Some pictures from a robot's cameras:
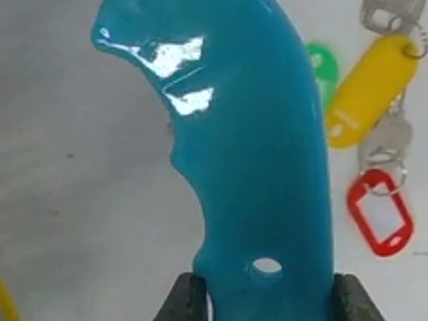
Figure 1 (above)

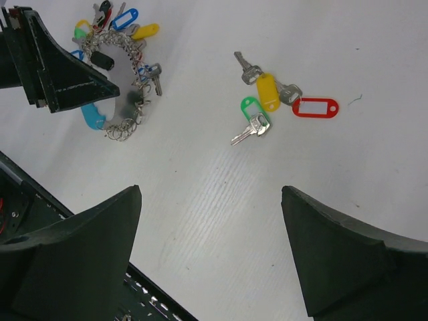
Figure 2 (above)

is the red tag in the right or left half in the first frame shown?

right

